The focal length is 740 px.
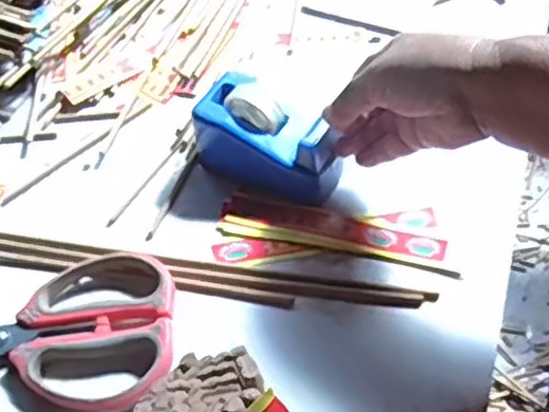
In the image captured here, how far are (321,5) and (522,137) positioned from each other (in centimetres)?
30.2

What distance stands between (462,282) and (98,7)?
401mm

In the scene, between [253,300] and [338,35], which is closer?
[253,300]

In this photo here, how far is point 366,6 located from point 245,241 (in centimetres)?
25.7

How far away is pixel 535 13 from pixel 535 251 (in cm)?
44.2

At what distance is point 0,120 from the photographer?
0.575 meters

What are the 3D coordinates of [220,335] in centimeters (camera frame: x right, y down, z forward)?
(-3.2, 7.7, 44.1)

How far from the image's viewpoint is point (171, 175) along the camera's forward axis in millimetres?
521

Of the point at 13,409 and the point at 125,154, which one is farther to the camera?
the point at 125,154

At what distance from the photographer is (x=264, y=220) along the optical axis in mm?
487

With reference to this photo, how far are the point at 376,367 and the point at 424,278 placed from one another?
6.5 cm

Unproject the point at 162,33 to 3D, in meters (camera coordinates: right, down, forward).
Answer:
(-0.094, -0.145, 0.619)

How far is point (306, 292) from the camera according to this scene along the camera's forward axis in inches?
17.81

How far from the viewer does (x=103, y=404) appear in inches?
16.36

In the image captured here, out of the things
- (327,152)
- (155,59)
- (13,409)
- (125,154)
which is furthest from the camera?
(155,59)

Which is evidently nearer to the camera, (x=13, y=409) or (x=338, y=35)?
(x=13, y=409)

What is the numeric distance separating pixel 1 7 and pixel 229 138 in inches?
9.77

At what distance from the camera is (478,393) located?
1.327 feet

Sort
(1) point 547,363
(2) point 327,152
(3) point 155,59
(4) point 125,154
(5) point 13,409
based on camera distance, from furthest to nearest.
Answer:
(1) point 547,363 > (3) point 155,59 > (4) point 125,154 > (2) point 327,152 > (5) point 13,409

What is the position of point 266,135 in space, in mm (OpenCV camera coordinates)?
(-5, -46, 486)

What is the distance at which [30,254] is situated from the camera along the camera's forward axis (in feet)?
1.613

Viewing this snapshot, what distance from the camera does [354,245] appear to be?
1.535 feet

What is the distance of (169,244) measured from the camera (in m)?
0.485
